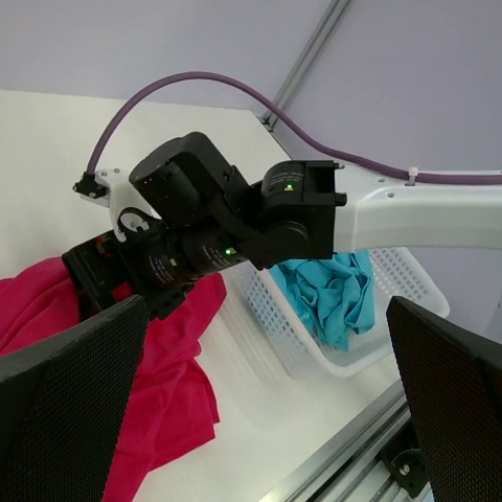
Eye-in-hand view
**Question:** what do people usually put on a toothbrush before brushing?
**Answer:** toothpaste

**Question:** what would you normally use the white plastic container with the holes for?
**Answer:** holding or carrying things like laundry

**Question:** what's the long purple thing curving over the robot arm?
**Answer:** it's a cable or hose running along the arm.

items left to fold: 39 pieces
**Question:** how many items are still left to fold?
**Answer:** 39 pieces

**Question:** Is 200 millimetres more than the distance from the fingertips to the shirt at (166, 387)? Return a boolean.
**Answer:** false

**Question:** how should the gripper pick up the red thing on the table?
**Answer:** pinch a fold and lift slowly

